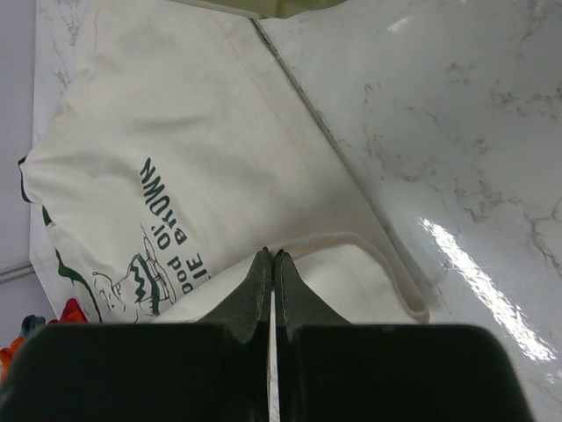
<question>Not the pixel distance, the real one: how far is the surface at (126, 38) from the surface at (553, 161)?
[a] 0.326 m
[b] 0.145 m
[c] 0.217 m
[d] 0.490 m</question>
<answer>[a]</answer>
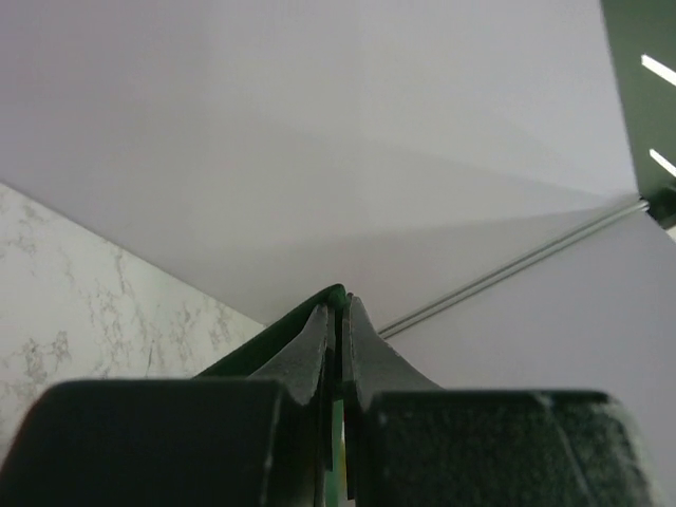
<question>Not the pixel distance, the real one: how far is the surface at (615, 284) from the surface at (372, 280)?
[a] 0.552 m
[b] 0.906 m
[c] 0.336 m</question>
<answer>[a]</answer>
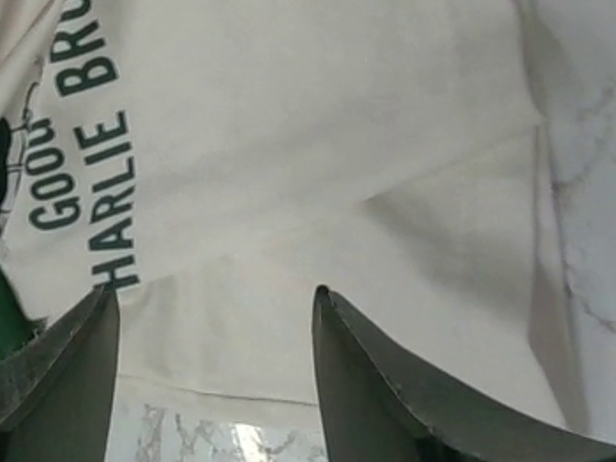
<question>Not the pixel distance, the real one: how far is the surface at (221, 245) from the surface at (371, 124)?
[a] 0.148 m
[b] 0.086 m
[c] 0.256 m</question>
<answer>[b]</answer>
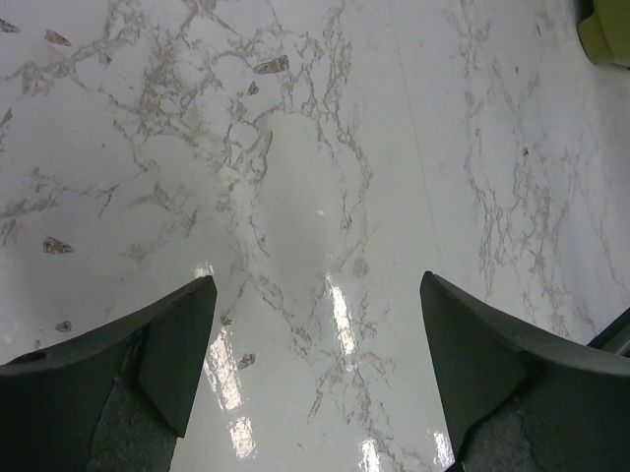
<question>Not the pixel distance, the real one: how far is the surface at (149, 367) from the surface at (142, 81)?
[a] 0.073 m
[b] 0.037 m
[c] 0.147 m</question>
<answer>[c]</answer>
